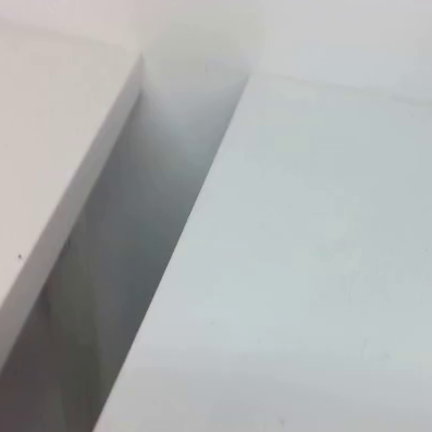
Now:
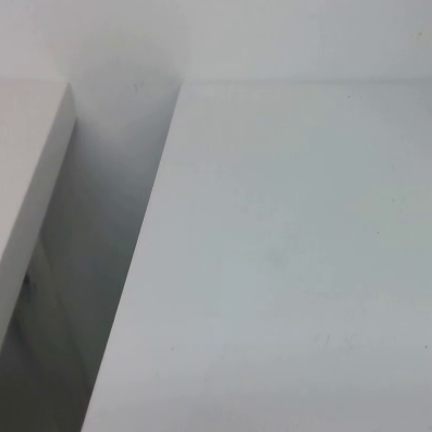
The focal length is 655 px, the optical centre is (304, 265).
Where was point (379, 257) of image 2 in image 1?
[422, 276]
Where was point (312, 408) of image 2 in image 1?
[339, 409]
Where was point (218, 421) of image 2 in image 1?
[245, 404]
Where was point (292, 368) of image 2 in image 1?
[323, 366]
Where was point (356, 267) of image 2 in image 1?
[398, 281]
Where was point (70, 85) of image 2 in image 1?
[143, 56]
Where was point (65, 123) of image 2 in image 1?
[132, 92]
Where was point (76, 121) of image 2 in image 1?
[141, 92]
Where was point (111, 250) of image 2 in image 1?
[147, 224]
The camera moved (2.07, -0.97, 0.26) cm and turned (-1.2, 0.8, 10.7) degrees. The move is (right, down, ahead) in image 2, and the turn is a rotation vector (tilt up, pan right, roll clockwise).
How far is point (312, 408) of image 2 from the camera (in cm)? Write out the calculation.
Same point in image 1: (339, 409)
Lens distortion: small
Without the rotation = (339, 409) rotated by (1.2, -0.8, -10.7) degrees = (354, 387)
Shift in x = 354 - 312 = 42 px
Pixels from centre = 354 - 304 = 50 px
Depth = (focal length · move right - pixels from centre · move ahead) / shift = (655 · 2.07 - 50 · 0.26) / 42 = (1355.85 - 13) / 42 = 1342.85 / 42 = 32.0 cm
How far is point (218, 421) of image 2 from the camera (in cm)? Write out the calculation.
Same point in image 1: (245, 404)
Lens distortion: small
Without the rotation = (245, 404) rotated by (1.2, -0.8, -10.7) degrees = (262, 399)
Shift in x = 262 - 218 = 44 px
Pixels from centre = 262 - 304 = -42 px
Depth = (focal length · move right - pixels from centre · move ahead) / shift = (655 · 2.07 - (-42) · 0.26) / 44 = (1355.85 - (-10.92)) / 44 = 1366.77 / 44 = 31.1 cm
